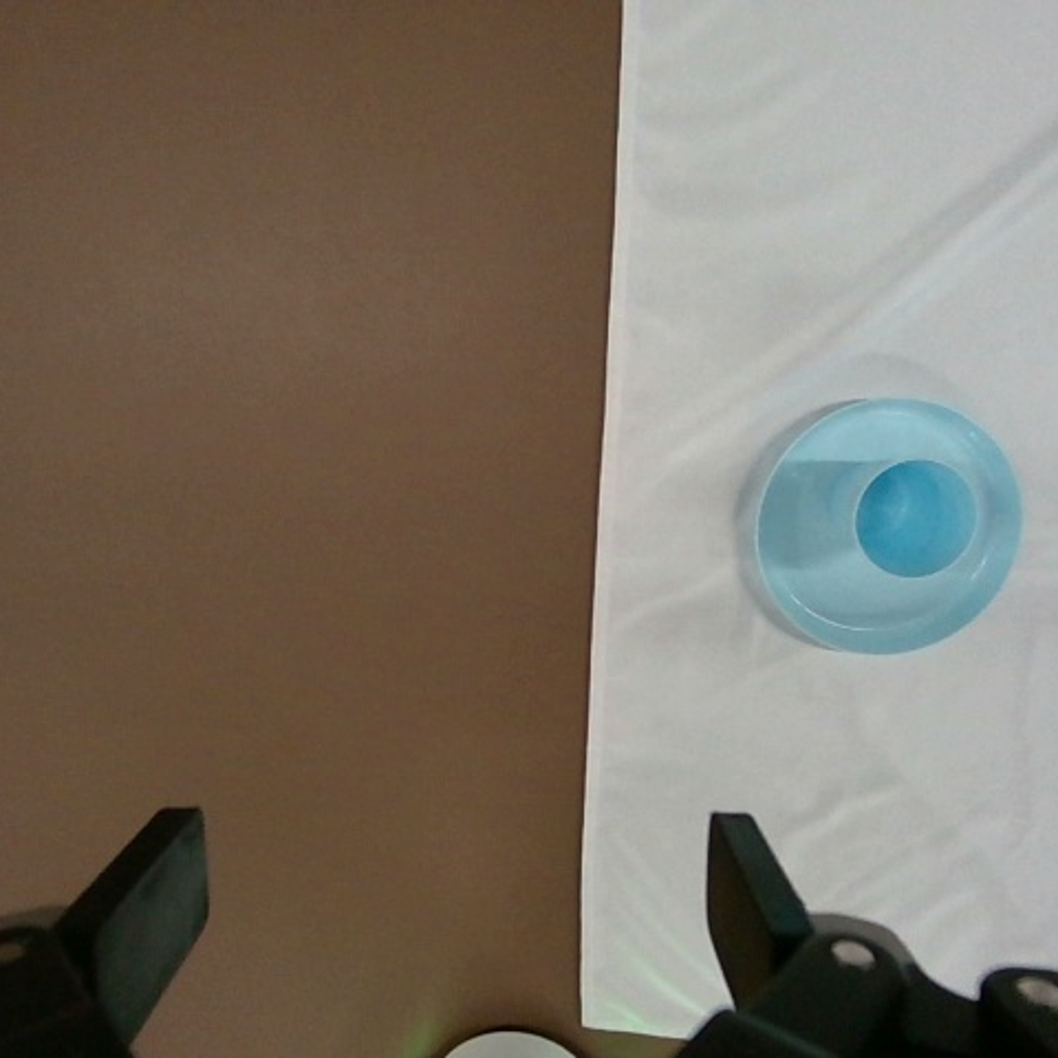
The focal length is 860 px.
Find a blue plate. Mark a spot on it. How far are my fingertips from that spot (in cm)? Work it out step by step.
Where the fingertips would meet: pixel (455, 861), depth ~ 16.4 cm
Blue plate: pixel (807, 567), depth ~ 61.7 cm
Ahead = object depth - fingertip depth = 61.7 - 16.4 = 45.3 cm
Right of the fingertips ~ 22.6 cm
Down from the fingertips ~ -4.1 cm
Total distance = sqrt(ahead**2 + right**2 + down**2) = sqrt(45.3**2 + 22.6**2 + (-4.1)**2) = 50.8 cm
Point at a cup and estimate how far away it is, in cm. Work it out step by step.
Pixel: (915, 519)
Edges: (754, 525), (1019, 525)
Apparent size = 1019 - 754 = 265 px
Real size ~ 18.6 cm
Distance from the camera = focal length * real size / apparent size = 860 * 18.6 / 265 = 60.4 cm
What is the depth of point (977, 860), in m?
0.656
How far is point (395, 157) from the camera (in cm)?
58.4
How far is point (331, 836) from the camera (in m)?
0.683
